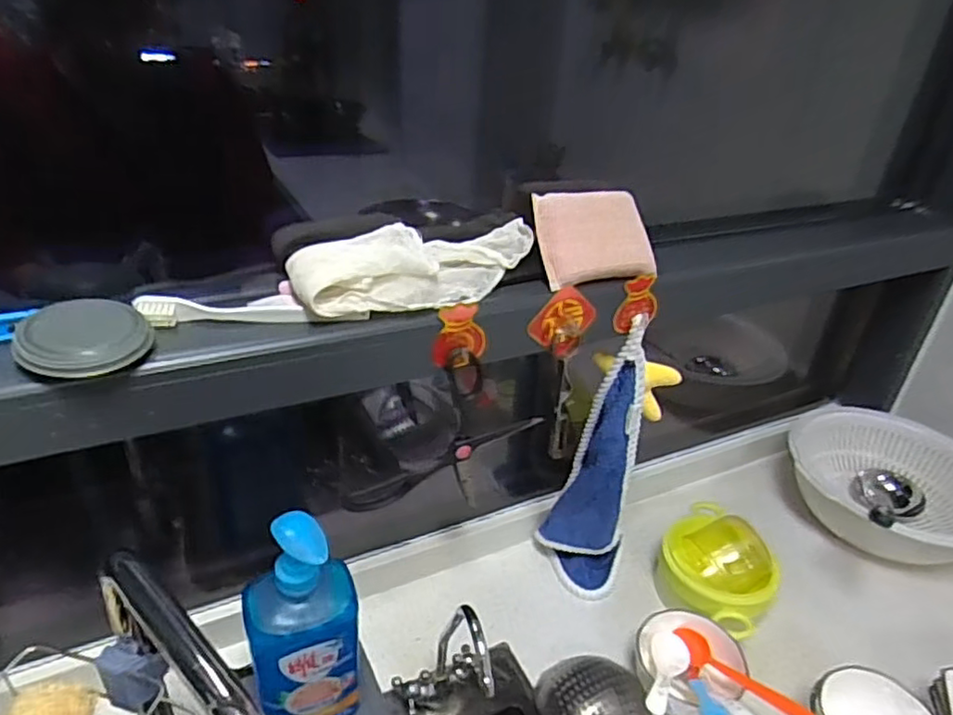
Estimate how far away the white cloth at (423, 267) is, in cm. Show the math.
Endpoints: (287, 278), (532, 246)
True span ≈ 21.1 cm
Span in pixels = sqrt((532 - 287)^2 + (278 - 246)^2) = 247 px
Focal length ≈ 640 px
Distance = focal length * true span / span in pixels = 640 * 21.1 / 247 = 54.7 cm
